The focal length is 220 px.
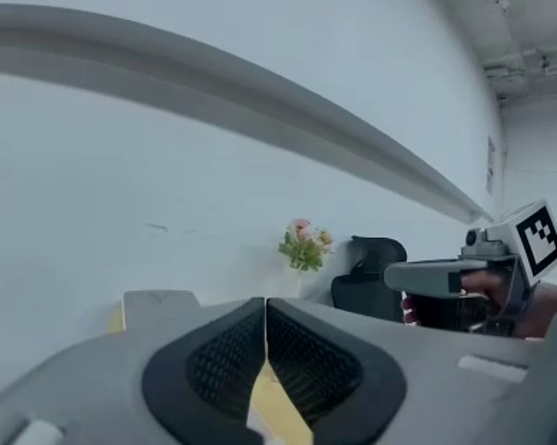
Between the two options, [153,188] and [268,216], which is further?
[268,216]

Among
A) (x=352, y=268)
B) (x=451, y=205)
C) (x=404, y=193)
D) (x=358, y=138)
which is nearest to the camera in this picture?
(x=358, y=138)

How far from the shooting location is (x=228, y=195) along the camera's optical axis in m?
0.737

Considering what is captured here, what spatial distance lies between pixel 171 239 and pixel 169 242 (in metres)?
0.011

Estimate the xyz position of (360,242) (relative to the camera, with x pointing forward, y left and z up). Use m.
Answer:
(0.998, -0.386, -0.100)

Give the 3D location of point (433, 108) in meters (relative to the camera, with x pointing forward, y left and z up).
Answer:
(1.077, -0.986, 0.688)

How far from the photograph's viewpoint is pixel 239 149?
733 mm

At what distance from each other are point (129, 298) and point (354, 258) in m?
0.992

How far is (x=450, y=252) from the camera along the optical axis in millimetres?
1830

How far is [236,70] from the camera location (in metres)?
0.580

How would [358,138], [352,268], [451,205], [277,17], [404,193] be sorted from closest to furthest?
1. [277,17]
2. [358,138]
3. [352,268]
4. [404,193]
5. [451,205]

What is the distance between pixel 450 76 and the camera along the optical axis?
1225 mm

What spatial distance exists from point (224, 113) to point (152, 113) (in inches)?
9.69

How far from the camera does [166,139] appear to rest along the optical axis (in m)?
0.610

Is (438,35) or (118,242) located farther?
(438,35)

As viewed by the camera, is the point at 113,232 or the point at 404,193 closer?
the point at 113,232

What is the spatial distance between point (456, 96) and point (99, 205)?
92.03 inches

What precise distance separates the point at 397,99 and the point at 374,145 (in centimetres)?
25.8

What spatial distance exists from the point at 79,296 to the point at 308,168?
981mm

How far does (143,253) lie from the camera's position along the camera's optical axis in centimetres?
62.6

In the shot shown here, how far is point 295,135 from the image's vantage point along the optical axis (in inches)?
32.96

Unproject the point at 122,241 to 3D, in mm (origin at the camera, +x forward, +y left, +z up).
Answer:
(589, 489, -70)

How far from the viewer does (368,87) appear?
2.532 feet
